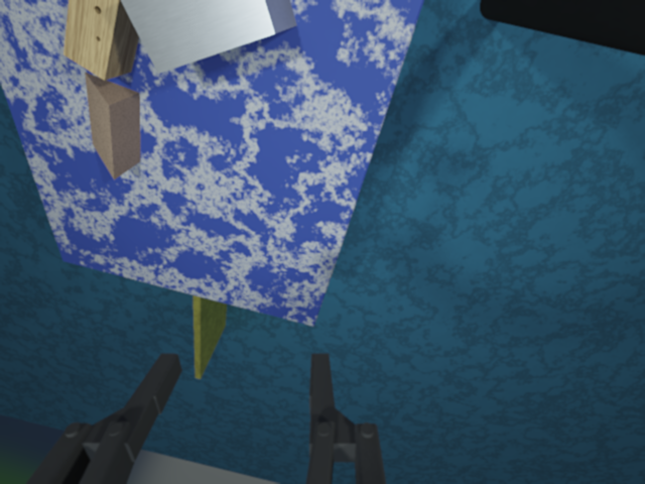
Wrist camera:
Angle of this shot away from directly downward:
37 deg
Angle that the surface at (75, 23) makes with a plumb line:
90 deg
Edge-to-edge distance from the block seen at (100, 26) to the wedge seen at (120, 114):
2 centimetres
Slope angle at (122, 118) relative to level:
90 deg
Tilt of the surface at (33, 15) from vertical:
90 deg
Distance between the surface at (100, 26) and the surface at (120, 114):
9 centimetres
